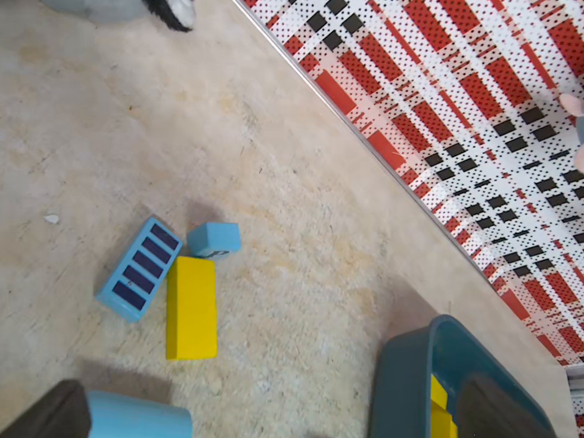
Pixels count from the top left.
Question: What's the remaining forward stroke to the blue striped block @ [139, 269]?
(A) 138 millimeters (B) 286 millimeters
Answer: (A)

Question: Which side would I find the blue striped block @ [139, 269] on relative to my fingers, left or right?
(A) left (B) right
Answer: (A)

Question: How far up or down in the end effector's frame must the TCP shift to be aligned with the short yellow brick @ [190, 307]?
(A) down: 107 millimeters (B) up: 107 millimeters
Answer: (A)

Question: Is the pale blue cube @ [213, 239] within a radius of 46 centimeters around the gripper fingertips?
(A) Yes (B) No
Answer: (A)

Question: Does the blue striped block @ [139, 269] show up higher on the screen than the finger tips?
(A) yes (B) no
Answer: (A)

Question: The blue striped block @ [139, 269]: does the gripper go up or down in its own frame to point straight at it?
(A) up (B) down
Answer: (B)

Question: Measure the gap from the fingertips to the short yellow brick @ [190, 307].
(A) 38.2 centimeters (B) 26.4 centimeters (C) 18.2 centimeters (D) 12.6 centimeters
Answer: (C)

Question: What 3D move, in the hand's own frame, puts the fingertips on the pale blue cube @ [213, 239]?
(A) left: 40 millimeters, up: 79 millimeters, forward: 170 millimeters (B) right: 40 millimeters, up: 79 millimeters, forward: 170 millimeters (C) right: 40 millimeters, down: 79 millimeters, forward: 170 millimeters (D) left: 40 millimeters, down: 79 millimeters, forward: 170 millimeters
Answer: (D)

